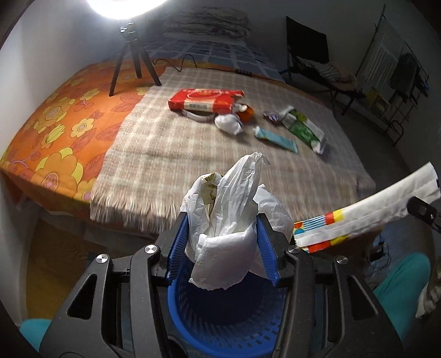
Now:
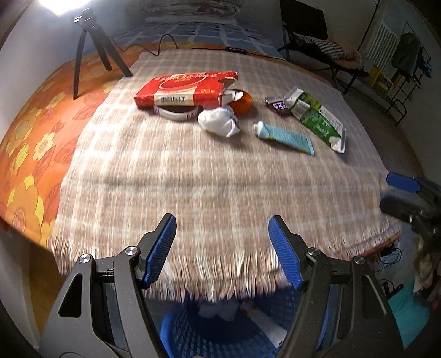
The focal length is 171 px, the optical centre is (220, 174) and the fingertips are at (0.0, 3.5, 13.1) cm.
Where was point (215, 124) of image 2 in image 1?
[227, 124]
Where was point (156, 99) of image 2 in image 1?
[186, 105]
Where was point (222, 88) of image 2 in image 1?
[233, 102]
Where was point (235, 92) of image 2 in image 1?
[241, 105]
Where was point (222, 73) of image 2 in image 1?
[233, 91]
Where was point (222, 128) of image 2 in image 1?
[231, 127]
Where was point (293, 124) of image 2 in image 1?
[282, 131]
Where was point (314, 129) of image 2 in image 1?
[299, 135]
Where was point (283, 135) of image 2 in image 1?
[274, 137]
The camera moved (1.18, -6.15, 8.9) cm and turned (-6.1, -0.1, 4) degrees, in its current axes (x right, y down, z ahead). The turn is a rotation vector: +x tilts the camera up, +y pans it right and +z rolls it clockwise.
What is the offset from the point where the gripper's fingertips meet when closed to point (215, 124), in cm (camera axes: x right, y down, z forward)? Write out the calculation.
In image 1: (227, 124)
Lens distortion: small
Corrected for the turn = (227, 124) rotated by (6.1, 0.1, -4) degrees = (223, 103)
Disparity in y = 103 - 124 = -21 px
Pixels from centre = 103 - 174 = -71 px
Depth = (focal length * move down - pixels from centre * move ahead) / disparity = (171 * (-6.15) - (-71) * 8.9) / (-21) = (-1051.65 - (-631.9)) / (-21) = -419.75 / (-21) = 20.0 cm
Right of the camera ≈ -0.6 cm
Down from the camera ≈ -6.0 cm
Offset = (right, down, depth) - fingertips = (-0.6, -6.0, 20.0) - (0.0, 3.5, 13.1) = (-0.6, -9.5, 6.9) cm
Between the fingers? no
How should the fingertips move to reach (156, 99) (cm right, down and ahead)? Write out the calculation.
In image 1: (186, 105)
Lens distortion: too large to triangulate
Depth ≈ 21.4 cm
Right of the camera ≈ -9.1 cm
Down from the camera ≈ -10.6 cm
Offset = (right, down, depth) - fingertips = (-9.1, -10.6, 21.4) - (0.0, 3.5, 13.1) = (-9.1, -14.1, 8.3) cm
Between the fingers? no
